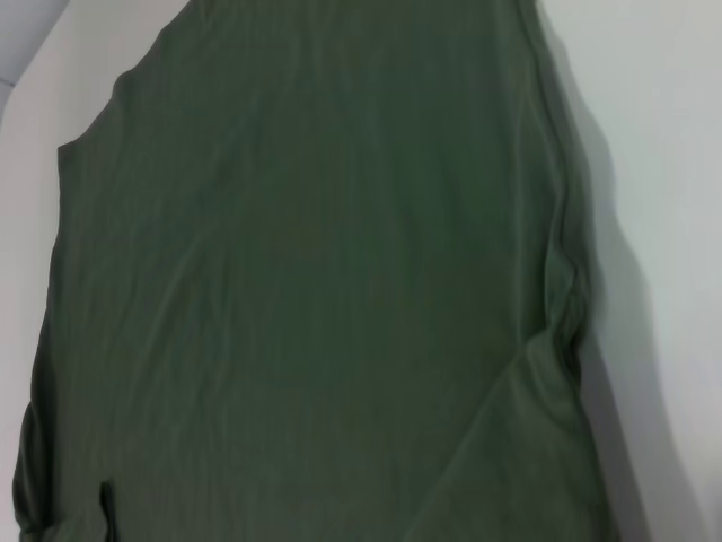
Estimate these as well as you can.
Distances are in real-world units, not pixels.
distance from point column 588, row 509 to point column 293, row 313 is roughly 19.6 cm
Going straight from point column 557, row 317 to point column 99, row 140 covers 57.7 cm.
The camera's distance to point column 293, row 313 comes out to 36.3 cm.
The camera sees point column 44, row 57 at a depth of 97.6 cm.
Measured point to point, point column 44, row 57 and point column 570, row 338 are 96.9 cm apart.
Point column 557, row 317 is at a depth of 22.6 cm.
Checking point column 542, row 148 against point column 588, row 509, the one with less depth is point column 588, row 509.
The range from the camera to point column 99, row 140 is 67.9 cm.
